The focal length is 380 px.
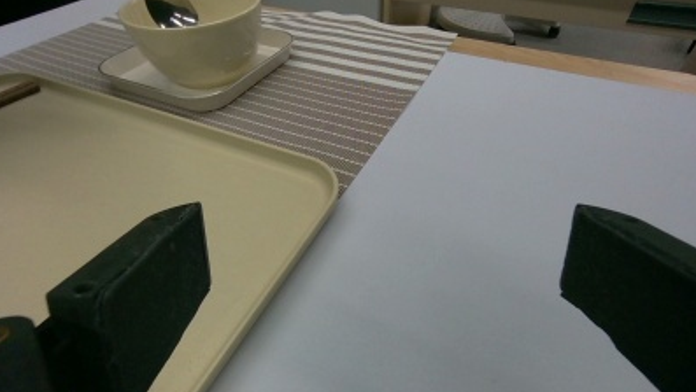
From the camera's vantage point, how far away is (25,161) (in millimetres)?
281

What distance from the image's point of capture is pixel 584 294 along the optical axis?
8.2cm

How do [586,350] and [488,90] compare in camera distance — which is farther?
[488,90]

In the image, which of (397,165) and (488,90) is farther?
(488,90)

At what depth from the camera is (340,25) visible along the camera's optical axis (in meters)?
0.46

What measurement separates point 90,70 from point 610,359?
48.7 centimetres

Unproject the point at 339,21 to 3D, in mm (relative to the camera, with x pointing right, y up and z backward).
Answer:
(-11, 216, -469)

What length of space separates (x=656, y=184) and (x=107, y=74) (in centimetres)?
45.5

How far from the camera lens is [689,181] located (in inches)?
9.91

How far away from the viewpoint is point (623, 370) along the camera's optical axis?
0.548 ft

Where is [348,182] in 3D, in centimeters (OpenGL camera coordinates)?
(0.0, 0.9, -25.9)

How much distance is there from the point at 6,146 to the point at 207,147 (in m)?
0.16

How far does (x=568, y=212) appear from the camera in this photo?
235 mm

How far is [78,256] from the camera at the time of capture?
0.22m

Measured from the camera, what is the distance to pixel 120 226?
23.3 cm

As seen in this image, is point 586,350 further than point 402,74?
No

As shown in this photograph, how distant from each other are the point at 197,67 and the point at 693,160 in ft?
1.26

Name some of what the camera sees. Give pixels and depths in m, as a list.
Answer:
- bowl (198, 37): 0.298 m
